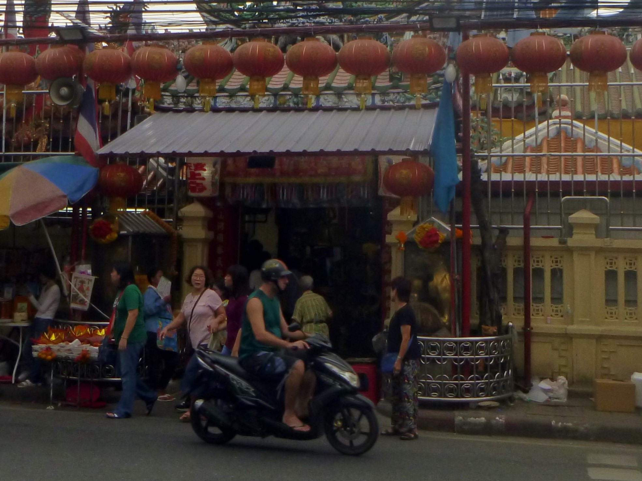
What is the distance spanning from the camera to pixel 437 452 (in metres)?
6.64

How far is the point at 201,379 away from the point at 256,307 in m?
0.82

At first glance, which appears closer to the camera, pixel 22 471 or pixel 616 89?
pixel 22 471

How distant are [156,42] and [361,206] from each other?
3.32m

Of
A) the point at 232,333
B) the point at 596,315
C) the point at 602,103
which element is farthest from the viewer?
the point at 602,103

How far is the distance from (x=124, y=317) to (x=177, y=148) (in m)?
2.33

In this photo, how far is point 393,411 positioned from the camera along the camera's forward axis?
7.18 metres

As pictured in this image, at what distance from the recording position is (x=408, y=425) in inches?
278

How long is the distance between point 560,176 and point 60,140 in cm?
669

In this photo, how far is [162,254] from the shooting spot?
1030 centimetres

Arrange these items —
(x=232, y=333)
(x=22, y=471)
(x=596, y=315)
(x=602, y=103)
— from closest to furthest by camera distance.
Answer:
1. (x=22, y=471)
2. (x=232, y=333)
3. (x=596, y=315)
4. (x=602, y=103)

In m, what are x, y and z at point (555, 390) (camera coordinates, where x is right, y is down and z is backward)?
(2.55, 1.63, -8.51)

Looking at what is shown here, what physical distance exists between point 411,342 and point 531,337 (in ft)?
8.41

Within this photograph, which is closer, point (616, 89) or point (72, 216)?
point (72, 216)

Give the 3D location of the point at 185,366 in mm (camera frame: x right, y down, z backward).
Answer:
(-1620, 1510, -9367)

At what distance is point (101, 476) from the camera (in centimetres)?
546

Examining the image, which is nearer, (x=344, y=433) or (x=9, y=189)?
(x=344, y=433)

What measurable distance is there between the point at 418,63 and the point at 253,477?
4.36 m

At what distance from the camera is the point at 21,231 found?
10734 millimetres

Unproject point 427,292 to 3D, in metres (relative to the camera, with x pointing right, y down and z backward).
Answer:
(1.20, 0.59, -8.83)

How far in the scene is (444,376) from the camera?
8.03 m

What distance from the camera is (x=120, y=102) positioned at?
10.8 m

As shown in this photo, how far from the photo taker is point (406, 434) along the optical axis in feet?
23.2
